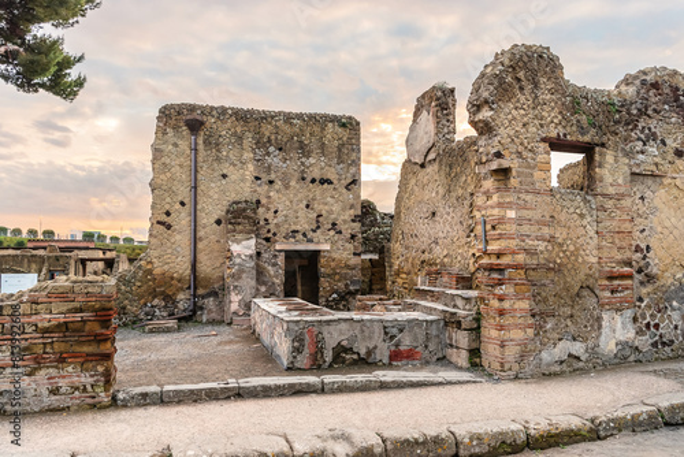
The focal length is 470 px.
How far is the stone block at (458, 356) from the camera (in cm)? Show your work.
Opposite edges: (445, 356), (469, 356)
Physical span ≈ 30.1 cm
Apparent span = 469 - 445 = 24 px
Depth = focal length × physical span / apparent span = 470 × 30.1 / 24 = 589.5 cm
